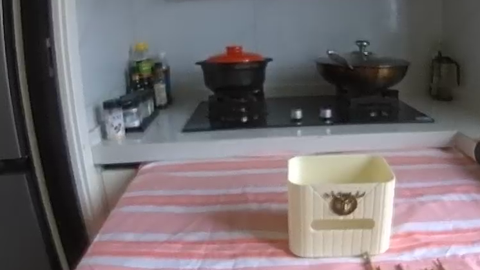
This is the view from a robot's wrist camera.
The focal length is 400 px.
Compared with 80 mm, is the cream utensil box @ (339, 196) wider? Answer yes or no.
yes
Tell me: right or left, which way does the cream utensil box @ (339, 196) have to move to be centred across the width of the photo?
left
